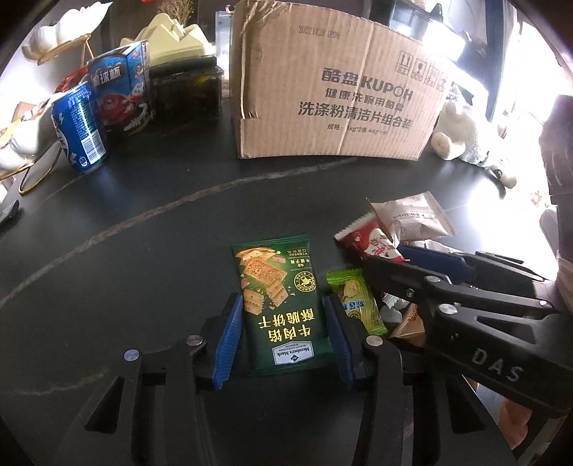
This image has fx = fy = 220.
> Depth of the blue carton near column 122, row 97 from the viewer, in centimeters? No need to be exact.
About 18 cm.
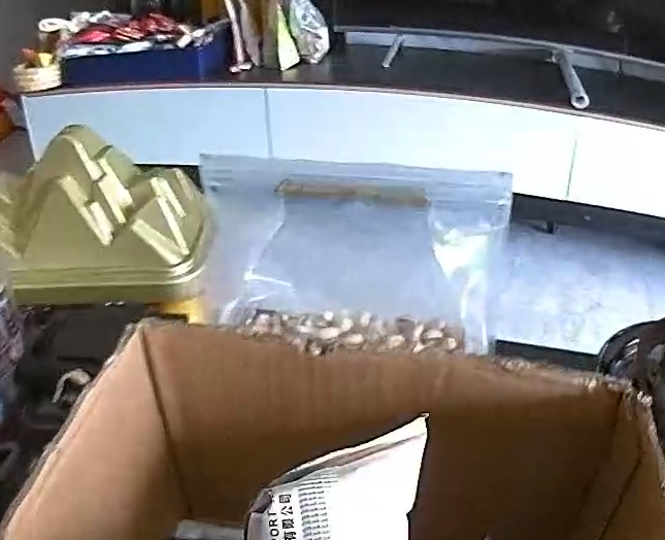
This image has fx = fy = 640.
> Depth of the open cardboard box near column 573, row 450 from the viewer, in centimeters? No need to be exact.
About 27 cm.
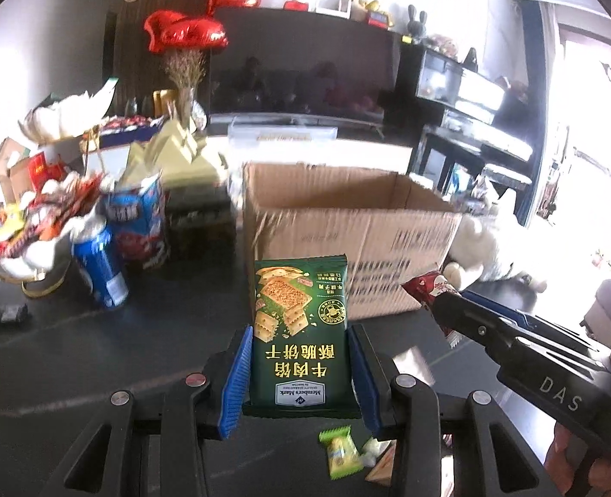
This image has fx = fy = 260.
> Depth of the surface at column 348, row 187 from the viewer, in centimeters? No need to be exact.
About 37 cm.
